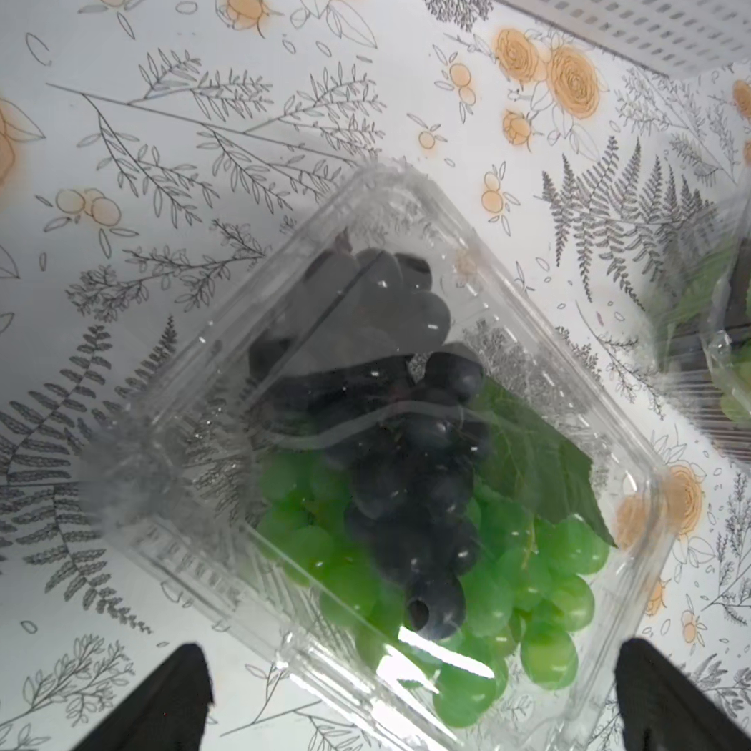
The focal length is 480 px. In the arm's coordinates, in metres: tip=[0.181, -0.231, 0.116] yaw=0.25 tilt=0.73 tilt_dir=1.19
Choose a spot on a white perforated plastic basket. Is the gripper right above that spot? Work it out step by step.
White perforated plastic basket: pixel (687, 17)
Where the gripper would land: (281, 554)
Error right in the picture ≈ 0.191 m
Error up in the picture ≈ 0.243 m
Picture right, in the arm's axes = (cos(yaw), sin(yaw)) = (cos(0.25), sin(0.25)) = (0.969, 0.247)
Picture up, in the arm's axes = (-sin(yaw), cos(yaw)) = (-0.247, 0.969)
Move = error right * picture right + error up * picture up = 0.191 * (0.969, 0.247) + 0.243 * (-0.247, 0.969) = (0.125, 0.283) m
Goal = tip + move = (0.181, -0.231) + (0.125, 0.283) = (0.306, 0.052) m
Length of the move = sqrt(0.125^2 + 0.283^2) = 0.309 m
Lined up (within 0.02 m)? 0.309 >= 0.02, so no
